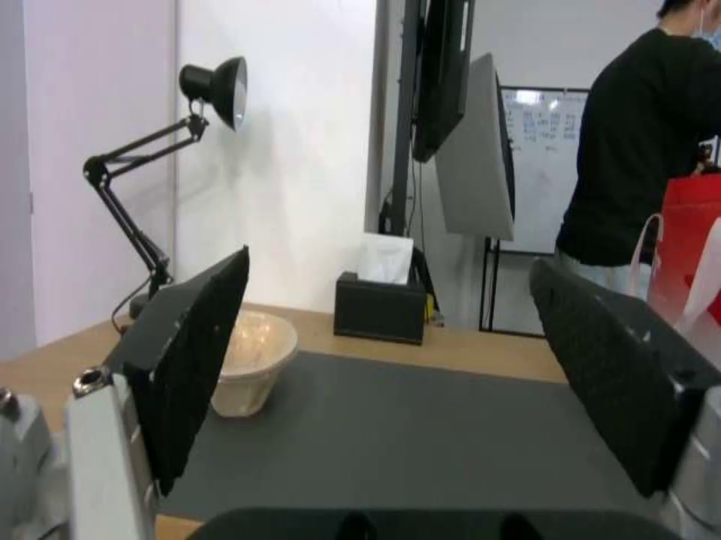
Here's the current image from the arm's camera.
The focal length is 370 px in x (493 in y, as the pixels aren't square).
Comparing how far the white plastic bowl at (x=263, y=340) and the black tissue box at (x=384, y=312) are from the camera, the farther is the black tissue box.
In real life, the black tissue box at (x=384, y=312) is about 20 cm long.
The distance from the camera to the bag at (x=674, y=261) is 47 cm.
